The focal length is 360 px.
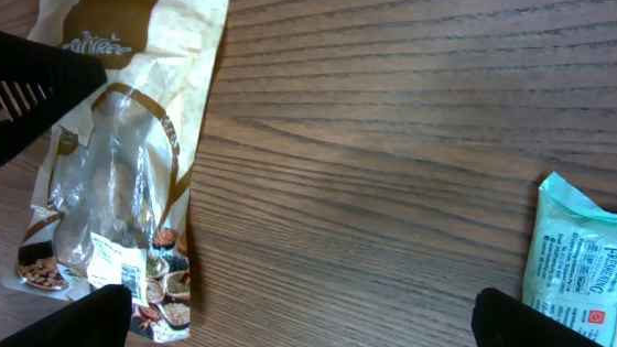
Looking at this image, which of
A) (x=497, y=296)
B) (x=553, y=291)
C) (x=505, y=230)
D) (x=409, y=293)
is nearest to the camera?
(x=497, y=296)

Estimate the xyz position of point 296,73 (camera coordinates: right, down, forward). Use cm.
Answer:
(-0.6, -5.2, 18.7)

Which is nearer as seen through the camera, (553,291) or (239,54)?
(553,291)

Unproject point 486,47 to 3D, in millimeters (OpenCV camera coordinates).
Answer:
(76, -54, 153)

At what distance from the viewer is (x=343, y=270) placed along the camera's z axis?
19.5cm

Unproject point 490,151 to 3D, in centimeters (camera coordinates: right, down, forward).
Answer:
(8.1, -1.0, 15.8)

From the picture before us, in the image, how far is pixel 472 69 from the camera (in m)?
0.156

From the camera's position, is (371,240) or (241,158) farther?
(241,158)

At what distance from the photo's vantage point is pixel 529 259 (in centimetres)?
14.9

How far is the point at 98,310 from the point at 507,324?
92 mm

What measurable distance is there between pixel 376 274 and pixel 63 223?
0.674 ft

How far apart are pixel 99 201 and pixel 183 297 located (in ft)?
0.263

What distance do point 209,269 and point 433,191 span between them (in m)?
0.148

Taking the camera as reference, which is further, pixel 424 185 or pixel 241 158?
pixel 241 158

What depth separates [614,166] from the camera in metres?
0.142

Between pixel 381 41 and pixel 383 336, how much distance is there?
0.499ft

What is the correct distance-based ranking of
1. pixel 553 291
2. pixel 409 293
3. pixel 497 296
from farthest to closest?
pixel 409 293 > pixel 553 291 > pixel 497 296

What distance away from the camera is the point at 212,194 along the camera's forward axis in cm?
22.1

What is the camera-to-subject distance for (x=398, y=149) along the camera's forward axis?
17.4cm

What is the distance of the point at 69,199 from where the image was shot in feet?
0.740

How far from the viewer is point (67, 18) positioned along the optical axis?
0.229 meters

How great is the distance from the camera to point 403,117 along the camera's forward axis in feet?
0.559

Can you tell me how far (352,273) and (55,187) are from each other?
20.7 cm
